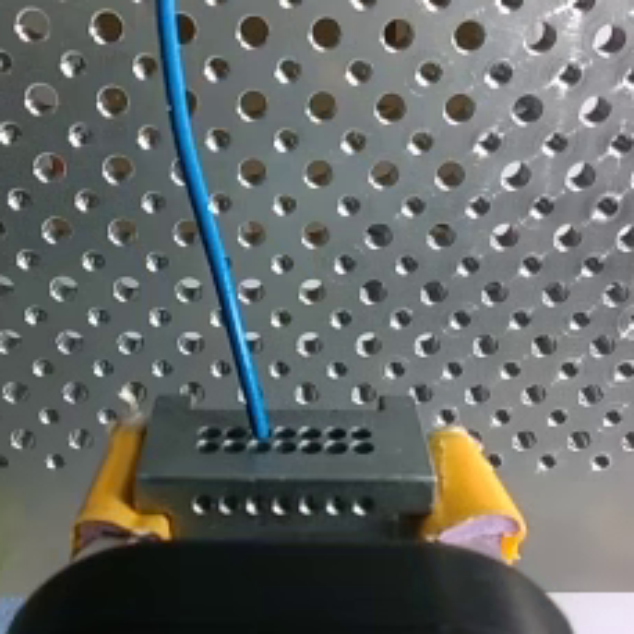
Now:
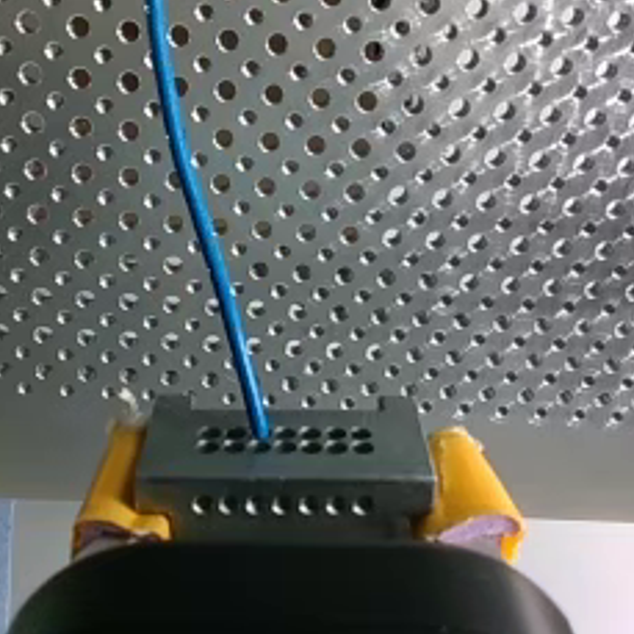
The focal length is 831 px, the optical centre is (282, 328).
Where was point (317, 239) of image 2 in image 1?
[457, 245]
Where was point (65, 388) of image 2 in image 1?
hidden
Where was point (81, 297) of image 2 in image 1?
[125, 340]
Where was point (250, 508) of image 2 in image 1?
moved
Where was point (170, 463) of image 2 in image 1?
on the gripper
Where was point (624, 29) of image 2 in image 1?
out of view
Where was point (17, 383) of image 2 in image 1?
[45, 455]
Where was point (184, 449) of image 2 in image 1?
on the gripper
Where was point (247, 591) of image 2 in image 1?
on the gripper
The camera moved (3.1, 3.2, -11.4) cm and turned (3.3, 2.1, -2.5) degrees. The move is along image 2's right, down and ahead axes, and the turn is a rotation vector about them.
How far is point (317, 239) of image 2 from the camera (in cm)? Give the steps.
Match in image 1: (457, 245)
Lens distortion: small
Without the rotation = (457, 245) rotated by (-3.3, -2.1, 2.5) degrees = (427, 300)
Parallax in x = 427 - 317 = 110 px
Pixels from centre = 427 - 282 = 145 px
Depth = (focal length * move right - pixels from centre * move ahead) / parallax = (831 * 3.1 - 145 * (-11.4)) / 110 = (2576.1 - (-1653)) / 110 = 4229.1 / 110 = 38.4 cm
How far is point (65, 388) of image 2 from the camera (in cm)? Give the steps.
Match in image 1: hidden, so can't triangulate
Depth: about 41.5 cm
